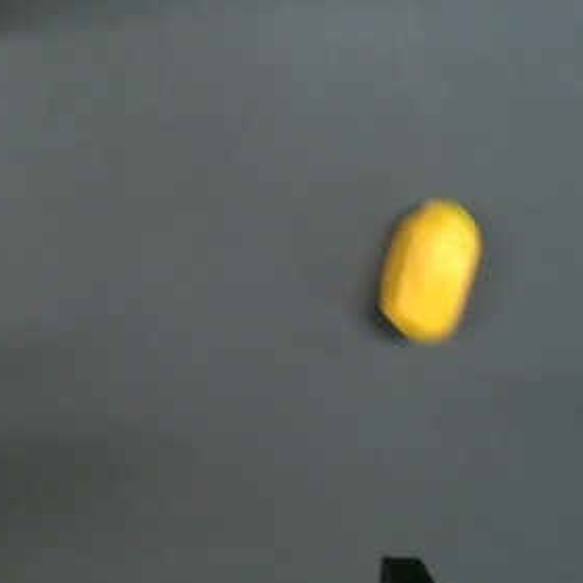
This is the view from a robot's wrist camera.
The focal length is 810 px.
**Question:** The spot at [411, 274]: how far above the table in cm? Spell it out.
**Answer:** Three centimetres

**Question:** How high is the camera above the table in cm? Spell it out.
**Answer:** Forty-eight centimetres

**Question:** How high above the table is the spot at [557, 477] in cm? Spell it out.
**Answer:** Zero centimetres

